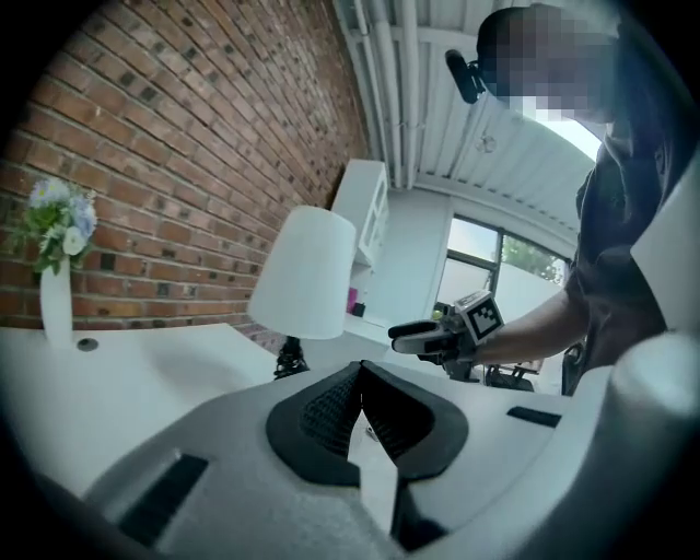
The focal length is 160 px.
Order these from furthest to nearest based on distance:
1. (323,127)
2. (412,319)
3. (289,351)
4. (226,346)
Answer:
(412,319) → (323,127) → (226,346) → (289,351)

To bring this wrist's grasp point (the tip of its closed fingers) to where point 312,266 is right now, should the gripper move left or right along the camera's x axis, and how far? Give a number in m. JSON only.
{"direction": "left", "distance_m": 0.067}

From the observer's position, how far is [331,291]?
0.750ft

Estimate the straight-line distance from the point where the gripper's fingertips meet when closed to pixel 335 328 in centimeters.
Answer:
12.8

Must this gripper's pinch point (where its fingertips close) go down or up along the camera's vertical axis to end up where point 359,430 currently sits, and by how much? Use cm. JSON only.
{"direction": "down", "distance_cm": 25.6}

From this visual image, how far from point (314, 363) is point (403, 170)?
225.8 cm

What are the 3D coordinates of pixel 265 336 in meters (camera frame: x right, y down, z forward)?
(-0.519, 0.315, 0.846)

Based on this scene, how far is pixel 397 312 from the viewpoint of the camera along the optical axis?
2.132 meters

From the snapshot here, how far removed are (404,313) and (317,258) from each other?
2068 millimetres

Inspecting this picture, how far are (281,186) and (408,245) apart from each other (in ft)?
6.050

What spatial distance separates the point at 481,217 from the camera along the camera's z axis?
216.5 cm

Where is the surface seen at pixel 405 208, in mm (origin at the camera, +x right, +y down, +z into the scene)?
(699, -1050, 2236)

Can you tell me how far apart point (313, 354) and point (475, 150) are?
2.638 meters

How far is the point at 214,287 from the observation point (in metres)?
0.506

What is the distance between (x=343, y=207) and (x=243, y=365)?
1.006m

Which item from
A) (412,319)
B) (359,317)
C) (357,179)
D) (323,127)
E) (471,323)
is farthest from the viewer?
(412,319)

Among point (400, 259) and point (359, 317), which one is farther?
point (400, 259)

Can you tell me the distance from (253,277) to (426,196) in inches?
97.27

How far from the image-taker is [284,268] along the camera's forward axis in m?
0.209

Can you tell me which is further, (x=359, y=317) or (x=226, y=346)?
(x=359, y=317)

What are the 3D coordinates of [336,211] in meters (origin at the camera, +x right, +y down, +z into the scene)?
(-0.136, -0.460, 1.048)

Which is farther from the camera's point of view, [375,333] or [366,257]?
[366,257]

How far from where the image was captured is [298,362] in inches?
10.28

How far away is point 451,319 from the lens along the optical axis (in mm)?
270

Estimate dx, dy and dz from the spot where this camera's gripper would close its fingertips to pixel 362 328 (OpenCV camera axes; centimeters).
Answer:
(3.2, 27.5, 100.1)

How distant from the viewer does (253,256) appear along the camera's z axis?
0.652m

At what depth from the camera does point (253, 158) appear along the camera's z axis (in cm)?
48.3
